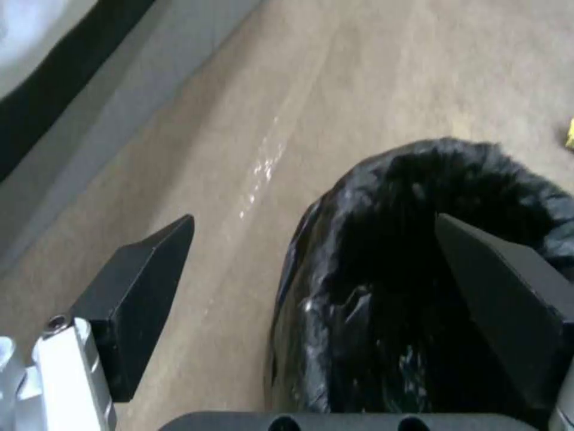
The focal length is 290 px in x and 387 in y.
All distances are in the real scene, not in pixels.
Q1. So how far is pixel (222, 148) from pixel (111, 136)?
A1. Somewhere around 181 mm.

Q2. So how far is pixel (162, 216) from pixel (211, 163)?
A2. Somewhere around 111 mm.

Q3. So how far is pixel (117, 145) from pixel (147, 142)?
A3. Somewhere around 48 mm.

